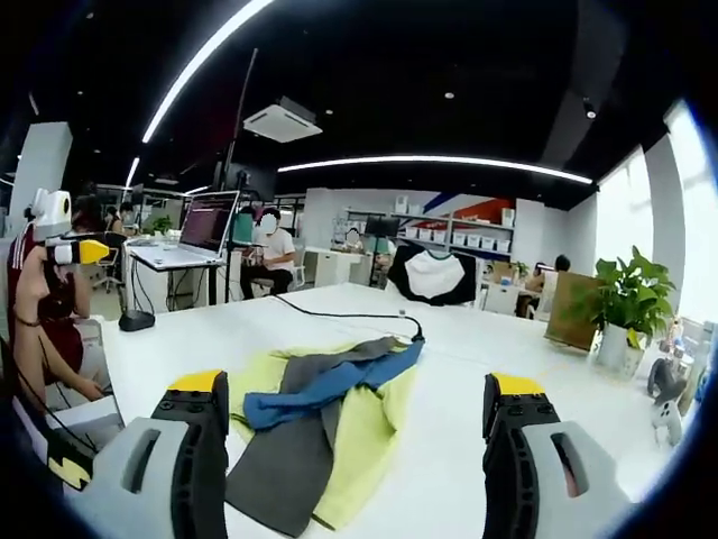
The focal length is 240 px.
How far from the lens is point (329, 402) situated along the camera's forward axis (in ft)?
0.952

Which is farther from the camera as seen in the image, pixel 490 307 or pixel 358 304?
pixel 490 307

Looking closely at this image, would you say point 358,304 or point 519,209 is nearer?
point 358,304

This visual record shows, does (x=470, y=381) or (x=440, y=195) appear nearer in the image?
(x=470, y=381)

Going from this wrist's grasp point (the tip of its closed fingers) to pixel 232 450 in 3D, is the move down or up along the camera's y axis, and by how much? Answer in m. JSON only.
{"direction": "down", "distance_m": 0.141}

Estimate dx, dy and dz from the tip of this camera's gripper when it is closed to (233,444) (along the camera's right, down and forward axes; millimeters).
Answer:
(-148, 140, 54)

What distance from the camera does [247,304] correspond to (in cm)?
67.3

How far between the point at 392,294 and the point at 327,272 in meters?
2.642

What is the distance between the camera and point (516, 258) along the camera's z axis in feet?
13.622

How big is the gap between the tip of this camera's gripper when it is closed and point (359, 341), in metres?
0.430

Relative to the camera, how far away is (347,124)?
3.139m

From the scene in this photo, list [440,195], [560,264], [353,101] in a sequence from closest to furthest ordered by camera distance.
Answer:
1. [560,264]
2. [353,101]
3. [440,195]

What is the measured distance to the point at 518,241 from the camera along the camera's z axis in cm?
412.2

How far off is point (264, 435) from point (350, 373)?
0.173 meters

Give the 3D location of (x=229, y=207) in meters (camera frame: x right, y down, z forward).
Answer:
(-0.443, -0.213, 0.720)

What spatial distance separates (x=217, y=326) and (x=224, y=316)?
0.072m

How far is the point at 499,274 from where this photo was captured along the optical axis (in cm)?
265.8

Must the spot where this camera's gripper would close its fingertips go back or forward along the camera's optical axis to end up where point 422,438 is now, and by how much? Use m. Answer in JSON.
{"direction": "forward", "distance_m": 0.110}

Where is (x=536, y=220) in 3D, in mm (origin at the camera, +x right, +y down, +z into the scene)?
(3893, -1033, 3954)

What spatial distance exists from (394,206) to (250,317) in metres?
5.334

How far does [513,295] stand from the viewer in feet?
7.818

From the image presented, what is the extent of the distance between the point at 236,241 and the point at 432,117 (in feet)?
9.324

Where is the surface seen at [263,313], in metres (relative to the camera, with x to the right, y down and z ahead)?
(-0.265, 0.128, 0.624)

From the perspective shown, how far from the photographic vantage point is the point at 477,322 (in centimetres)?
80.3

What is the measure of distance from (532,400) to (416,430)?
9.75 inches

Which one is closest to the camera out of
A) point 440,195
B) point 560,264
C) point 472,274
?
point 472,274

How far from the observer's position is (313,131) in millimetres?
2996
